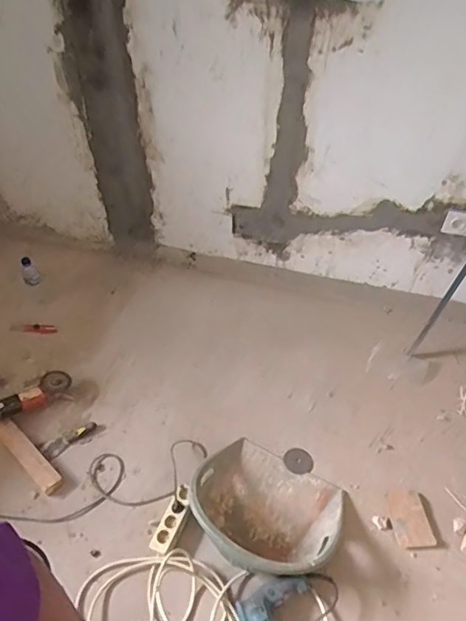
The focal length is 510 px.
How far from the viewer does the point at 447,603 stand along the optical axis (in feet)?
4.430

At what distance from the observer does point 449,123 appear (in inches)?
58.36

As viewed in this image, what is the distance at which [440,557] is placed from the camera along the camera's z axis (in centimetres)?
142.6

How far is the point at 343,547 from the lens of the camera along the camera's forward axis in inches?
56.31

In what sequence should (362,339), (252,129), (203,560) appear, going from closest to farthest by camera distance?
(203,560), (252,129), (362,339)

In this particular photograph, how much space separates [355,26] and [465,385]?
124.7 cm

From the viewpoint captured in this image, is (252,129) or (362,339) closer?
(252,129)

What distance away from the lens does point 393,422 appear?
5.597 ft

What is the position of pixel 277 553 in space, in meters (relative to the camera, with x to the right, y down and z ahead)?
(0.126, 0.691, 1.438)

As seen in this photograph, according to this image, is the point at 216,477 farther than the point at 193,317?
No

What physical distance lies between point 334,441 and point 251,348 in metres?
0.439

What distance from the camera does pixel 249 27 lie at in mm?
1420

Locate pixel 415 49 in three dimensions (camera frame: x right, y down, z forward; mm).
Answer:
(490, -703, 1362)

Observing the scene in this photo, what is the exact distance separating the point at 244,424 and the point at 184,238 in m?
0.834

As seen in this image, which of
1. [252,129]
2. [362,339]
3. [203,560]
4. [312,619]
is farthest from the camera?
[362,339]

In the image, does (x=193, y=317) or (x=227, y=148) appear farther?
(x=193, y=317)

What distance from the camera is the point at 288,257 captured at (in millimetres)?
2019

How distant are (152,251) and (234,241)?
0.381m

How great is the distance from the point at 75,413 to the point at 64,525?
1.186ft

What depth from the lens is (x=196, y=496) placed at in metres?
1.423

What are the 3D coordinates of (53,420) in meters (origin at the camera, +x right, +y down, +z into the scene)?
(-0.593, 0.364, 1.677)

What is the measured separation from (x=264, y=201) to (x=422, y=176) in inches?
21.26

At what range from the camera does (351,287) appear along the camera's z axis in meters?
2.058
